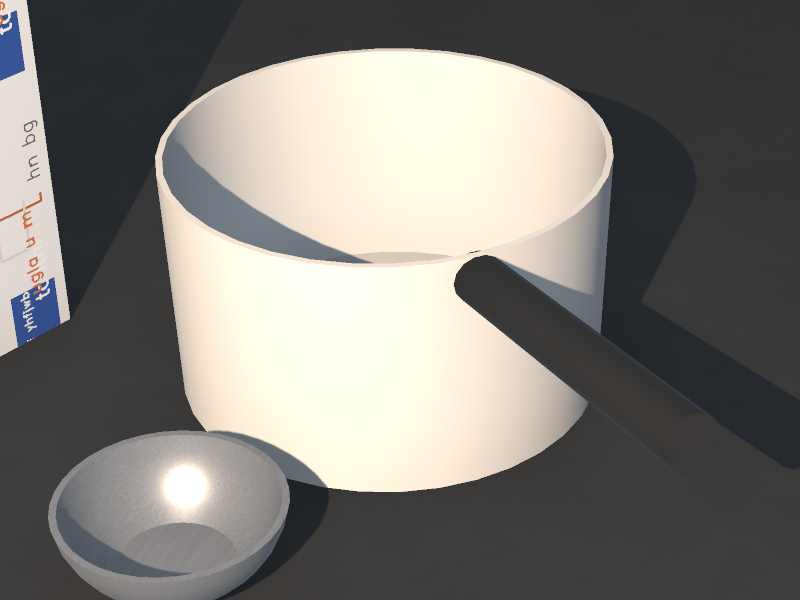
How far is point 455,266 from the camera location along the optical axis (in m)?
0.76

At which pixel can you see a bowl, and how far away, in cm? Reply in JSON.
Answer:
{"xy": [170, 515], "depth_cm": 80.2}

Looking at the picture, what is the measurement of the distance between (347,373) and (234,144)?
0.17m

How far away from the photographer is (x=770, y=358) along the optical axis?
90.0cm

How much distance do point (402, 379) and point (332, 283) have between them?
0.177 feet

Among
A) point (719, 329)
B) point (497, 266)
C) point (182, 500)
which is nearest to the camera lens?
point (497, 266)

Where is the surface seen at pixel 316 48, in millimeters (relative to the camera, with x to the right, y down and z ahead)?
(-52, -156, 1193)

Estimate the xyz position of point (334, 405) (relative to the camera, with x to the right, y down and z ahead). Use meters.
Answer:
(-0.027, 0.044, 0.799)

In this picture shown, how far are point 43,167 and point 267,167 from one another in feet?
0.36

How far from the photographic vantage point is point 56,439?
0.86 meters

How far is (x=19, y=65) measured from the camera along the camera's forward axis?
33.79 inches

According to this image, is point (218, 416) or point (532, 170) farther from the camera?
point (532, 170)

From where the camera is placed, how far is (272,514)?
0.78 m

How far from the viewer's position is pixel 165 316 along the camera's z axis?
0.94m

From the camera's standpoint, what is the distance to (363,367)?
0.79 metres

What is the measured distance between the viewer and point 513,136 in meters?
0.92

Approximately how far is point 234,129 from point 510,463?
0.21 meters

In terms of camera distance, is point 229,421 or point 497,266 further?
point 229,421
